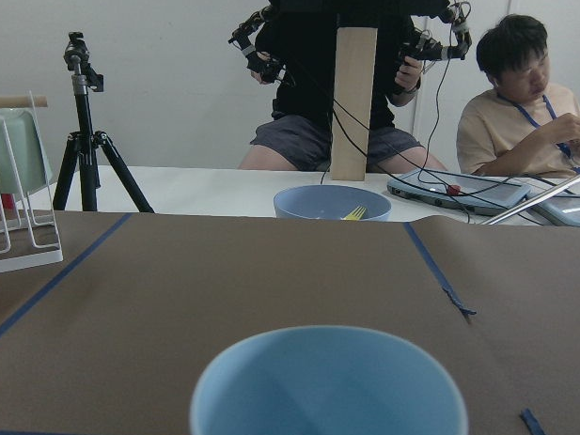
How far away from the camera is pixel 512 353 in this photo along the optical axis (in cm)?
35.5

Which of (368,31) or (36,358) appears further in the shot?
(368,31)

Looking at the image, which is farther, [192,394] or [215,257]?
[215,257]

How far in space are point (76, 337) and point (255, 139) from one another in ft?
3.801

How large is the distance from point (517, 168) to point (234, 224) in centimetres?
111.6

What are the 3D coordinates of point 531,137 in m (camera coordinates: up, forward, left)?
(0.249, 1.365, -0.753)

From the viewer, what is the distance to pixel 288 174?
1267mm

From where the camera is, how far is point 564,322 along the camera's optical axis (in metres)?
0.398

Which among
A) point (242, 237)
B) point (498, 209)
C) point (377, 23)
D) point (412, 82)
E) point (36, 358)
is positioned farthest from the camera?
point (412, 82)

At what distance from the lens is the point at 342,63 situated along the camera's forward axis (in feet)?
3.708

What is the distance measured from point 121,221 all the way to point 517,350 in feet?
1.636

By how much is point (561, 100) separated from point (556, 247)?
1.254 metres

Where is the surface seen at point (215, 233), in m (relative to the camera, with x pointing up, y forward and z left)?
(-0.021, 0.576, 0.098)

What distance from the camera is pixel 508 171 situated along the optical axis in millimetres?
1388

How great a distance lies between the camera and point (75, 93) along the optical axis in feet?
2.399

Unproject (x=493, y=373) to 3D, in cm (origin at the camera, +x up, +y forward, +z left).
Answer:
(-11.8, 33.1, -15.5)

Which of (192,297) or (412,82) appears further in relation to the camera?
(412,82)

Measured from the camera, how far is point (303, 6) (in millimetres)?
1081

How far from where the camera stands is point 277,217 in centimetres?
70.1

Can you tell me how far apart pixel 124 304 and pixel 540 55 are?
1.448 metres

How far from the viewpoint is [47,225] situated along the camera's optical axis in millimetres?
560

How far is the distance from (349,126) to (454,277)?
2.520 ft

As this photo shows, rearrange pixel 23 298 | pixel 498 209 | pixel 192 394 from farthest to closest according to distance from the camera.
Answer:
pixel 498 209, pixel 23 298, pixel 192 394
